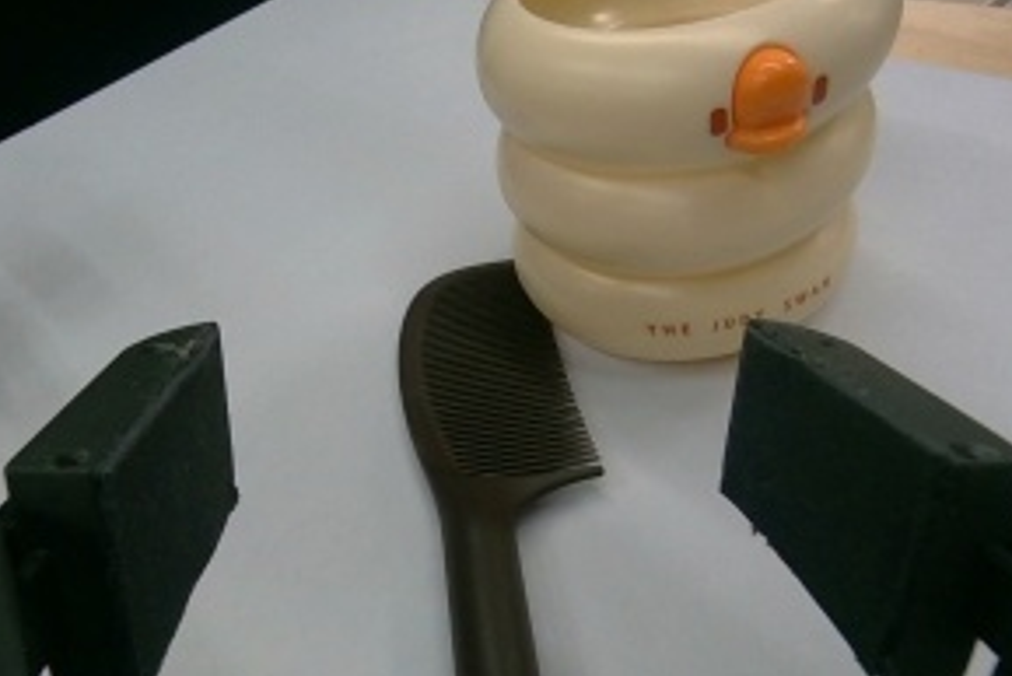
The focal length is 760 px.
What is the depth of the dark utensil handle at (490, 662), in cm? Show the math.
Actual span ~ 1.7 cm
Edges: (455, 667), (532, 658)
Span in the image = sqrt((532 - 455)**2 + (667 - 658)**2) = 78 px
Distance from the camera = focal length * actual span / span in the image = 760 * 1.7 / 78 = 16.6 cm
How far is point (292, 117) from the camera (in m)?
0.410
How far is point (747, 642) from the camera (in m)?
0.169
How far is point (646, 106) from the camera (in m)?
0.167
